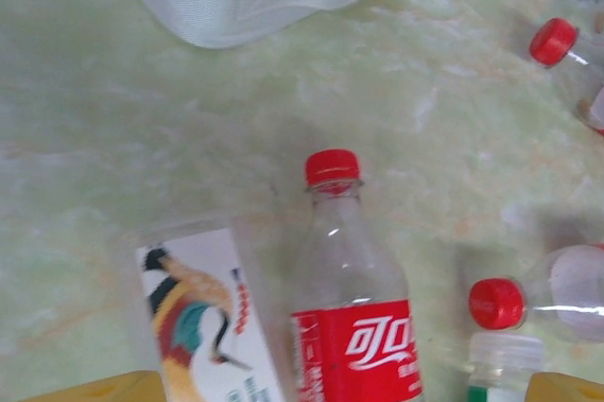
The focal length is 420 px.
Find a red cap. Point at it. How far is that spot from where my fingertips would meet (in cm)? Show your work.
Where the fingertips would meet: pixel (344, 367), depth ≈ 9.5 cm
Red cap: pixel (555, 38), depth ≈ 29.4 cm
Forward = object depth - fingertip depth = 29.4 - 9.5 = 19.9 cm
Right of the fingertips ≈ 15.3 cm
Down from the fingertips ≈ -17.1 cm
Straight-line distance = √(forward² + right² + down²) = √(19.9² + 15.3² + (-17.1)²) = 30.4 cm
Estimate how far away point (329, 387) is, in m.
0.186
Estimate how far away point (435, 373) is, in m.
0.259
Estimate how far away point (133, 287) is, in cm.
21.7
